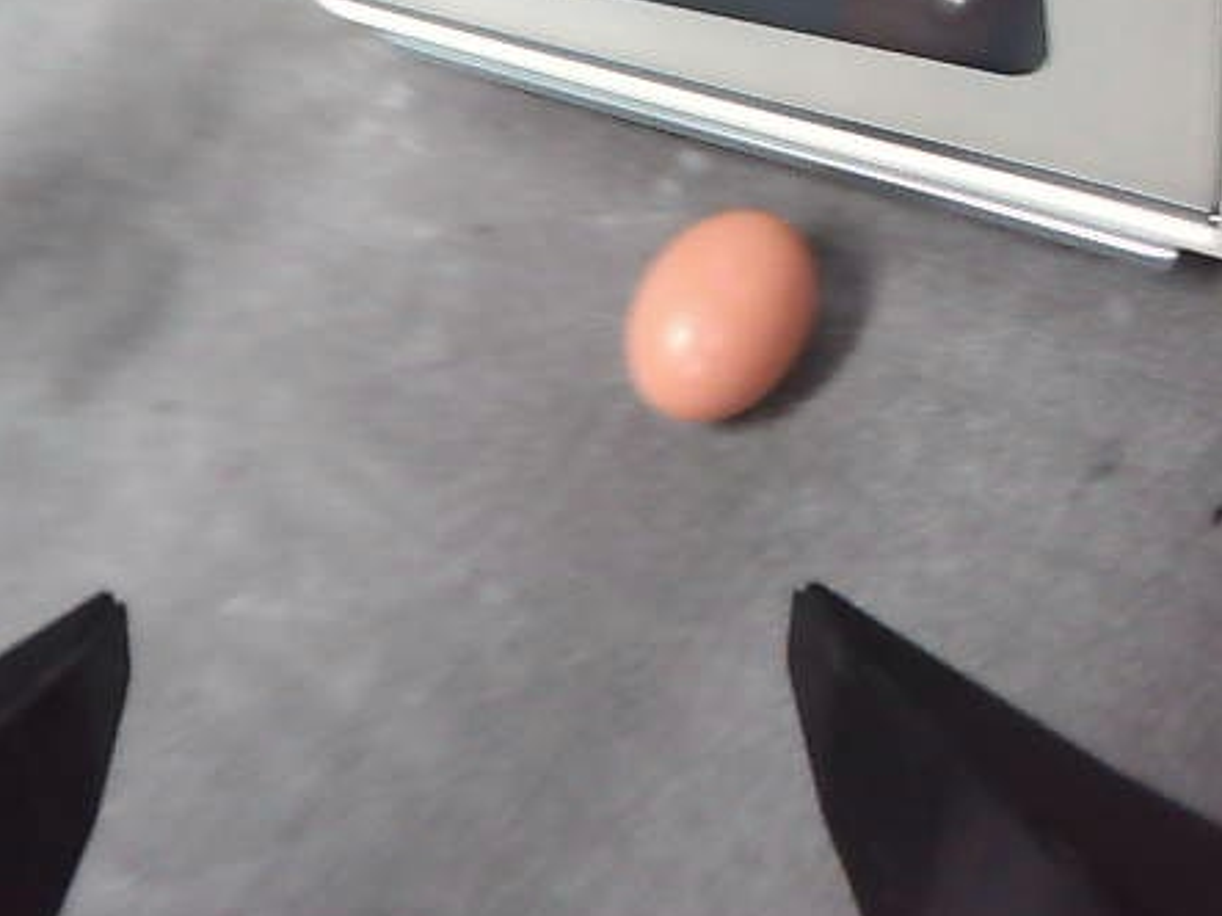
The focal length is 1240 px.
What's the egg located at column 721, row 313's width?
0.044 meters.

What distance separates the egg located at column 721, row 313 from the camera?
0.311 meters.

